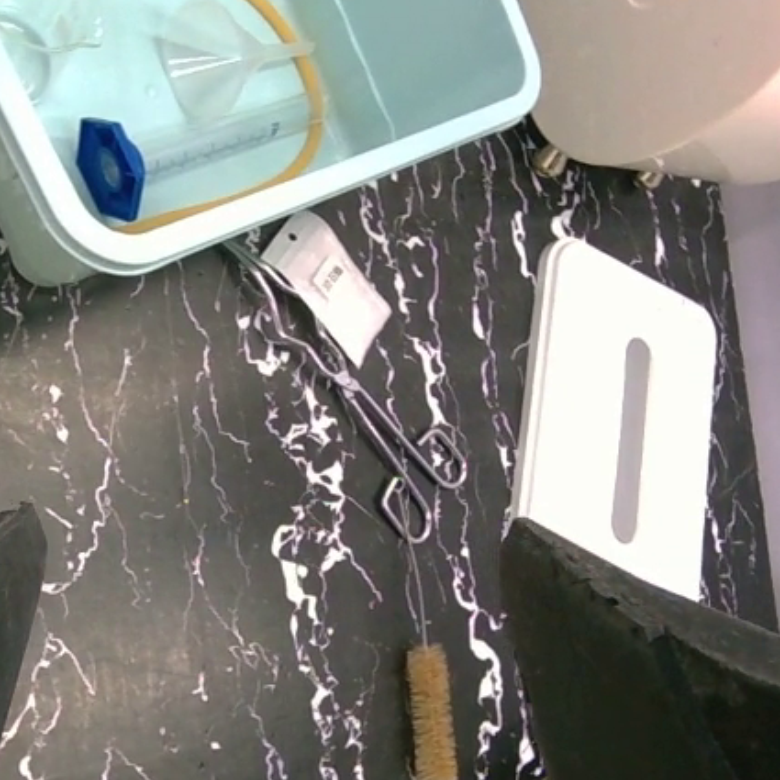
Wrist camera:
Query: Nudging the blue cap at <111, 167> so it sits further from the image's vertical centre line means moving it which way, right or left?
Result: left
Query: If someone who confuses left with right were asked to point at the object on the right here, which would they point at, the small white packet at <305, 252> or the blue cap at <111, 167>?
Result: the blue cap
